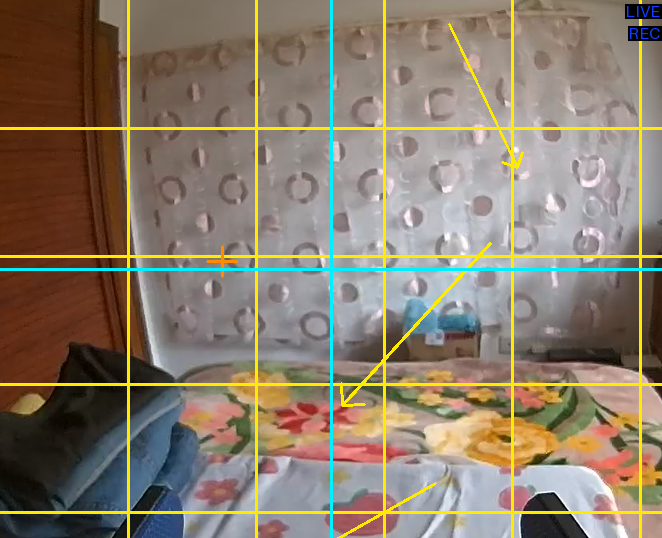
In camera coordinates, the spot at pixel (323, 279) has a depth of 7.3 feet.
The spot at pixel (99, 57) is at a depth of 4.2 feet.
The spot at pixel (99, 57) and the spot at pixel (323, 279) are 4.4 feet apart.
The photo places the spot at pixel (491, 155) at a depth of 6.5 feet.
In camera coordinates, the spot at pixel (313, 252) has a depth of 7.2 feet.
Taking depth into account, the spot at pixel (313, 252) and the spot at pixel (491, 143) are 3.0 feet apart.
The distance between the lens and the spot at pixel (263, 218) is 7.3 feet.
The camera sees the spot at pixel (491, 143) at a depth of 6.5 feet.
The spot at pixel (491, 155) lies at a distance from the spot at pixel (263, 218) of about 3.4 feet.
